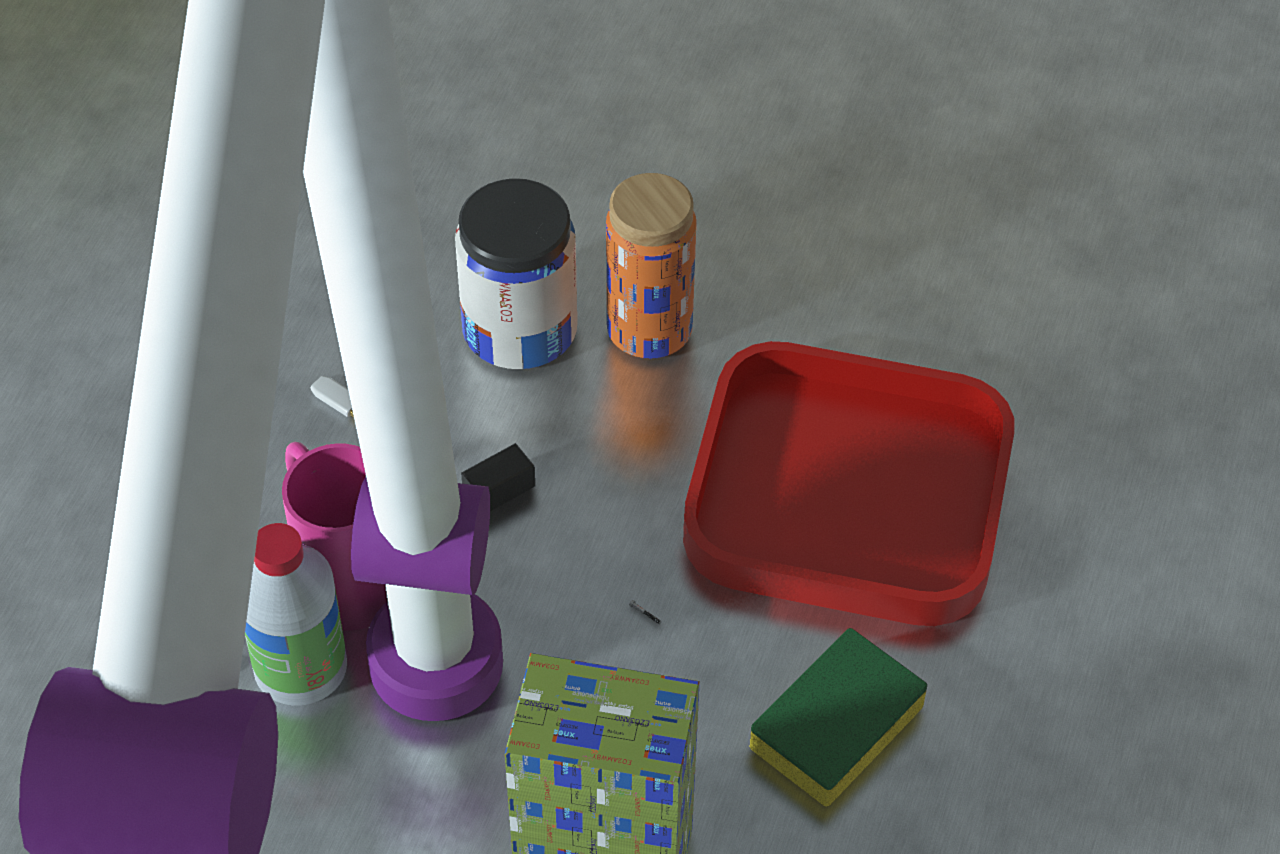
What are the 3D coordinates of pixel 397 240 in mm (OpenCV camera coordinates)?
(-115, -89, 1184)

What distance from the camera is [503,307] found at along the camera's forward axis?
5.511 ft

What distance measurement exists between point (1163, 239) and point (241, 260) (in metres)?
1.08

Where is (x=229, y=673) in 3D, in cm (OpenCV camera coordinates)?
(-13.9, 8.4, 84.5)

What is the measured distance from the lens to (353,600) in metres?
1.58

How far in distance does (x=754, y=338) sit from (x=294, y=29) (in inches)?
34.81

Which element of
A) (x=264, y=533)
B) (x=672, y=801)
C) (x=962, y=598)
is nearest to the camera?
(x=672, y=801)

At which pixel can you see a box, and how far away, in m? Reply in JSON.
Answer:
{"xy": [601, 760], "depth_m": 1.355}

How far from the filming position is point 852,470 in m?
1.69

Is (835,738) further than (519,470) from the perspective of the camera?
No

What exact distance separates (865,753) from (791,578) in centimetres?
13.3

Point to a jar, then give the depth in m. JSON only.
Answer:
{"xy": [517, 273], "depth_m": 1.658}

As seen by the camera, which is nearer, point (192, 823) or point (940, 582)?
point (192, 823)

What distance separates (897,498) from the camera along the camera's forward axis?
5.489 feet

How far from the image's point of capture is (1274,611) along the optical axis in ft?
5.33

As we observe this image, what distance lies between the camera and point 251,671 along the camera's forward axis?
5.226 feet

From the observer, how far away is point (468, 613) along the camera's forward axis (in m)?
1.53

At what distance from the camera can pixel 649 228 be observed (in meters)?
1.64

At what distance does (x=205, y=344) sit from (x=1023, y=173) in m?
1.10
